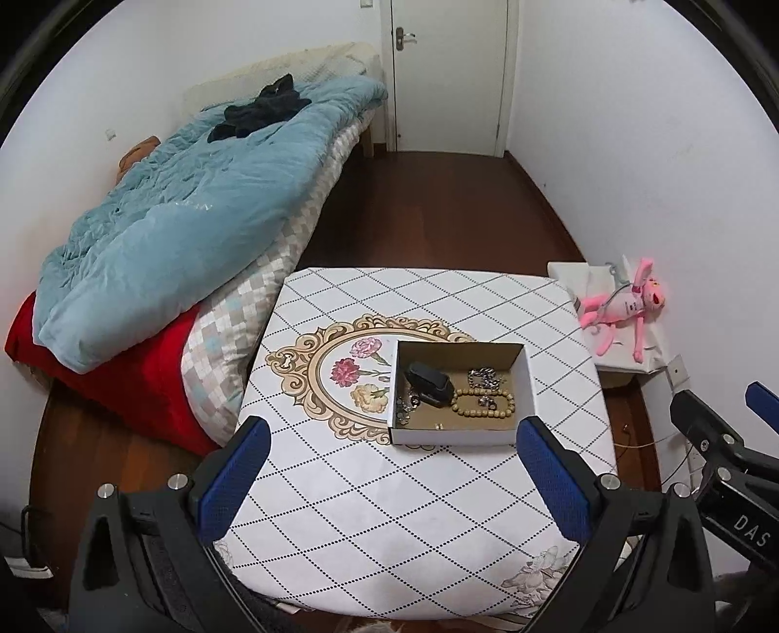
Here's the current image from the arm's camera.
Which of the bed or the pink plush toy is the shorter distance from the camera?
Of the bed and the pink plush toy, the camera is closer to the bed.
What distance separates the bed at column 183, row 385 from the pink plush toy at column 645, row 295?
The pink plush toy at column 645, row 295 lies at a distance from the bed at column 183, row 385 of about 1.150 m.
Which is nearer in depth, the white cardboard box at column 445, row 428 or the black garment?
Of the two, the white cardboard box at column 445, row 428 and the black garment, the one nearest the camera is the white cardboard box.
